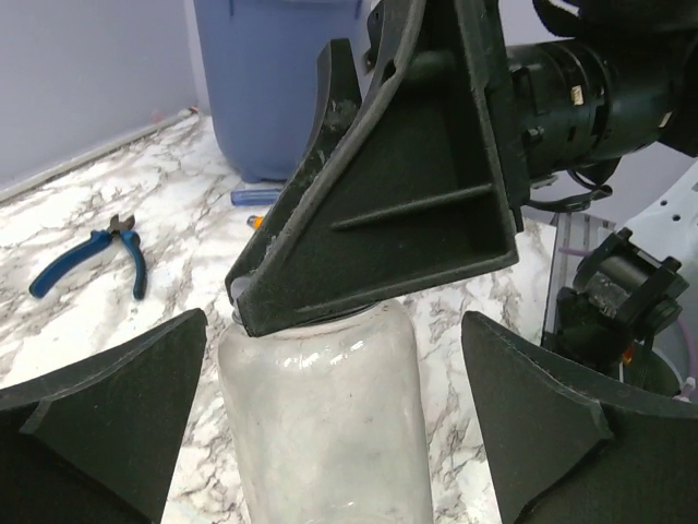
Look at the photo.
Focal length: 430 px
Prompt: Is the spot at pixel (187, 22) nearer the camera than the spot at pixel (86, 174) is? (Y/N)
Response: N.

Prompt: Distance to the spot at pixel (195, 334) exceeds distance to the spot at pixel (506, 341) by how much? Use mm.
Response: ~28 mm.

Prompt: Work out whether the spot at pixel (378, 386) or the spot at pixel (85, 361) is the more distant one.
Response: The spot at pixel (378, 386).

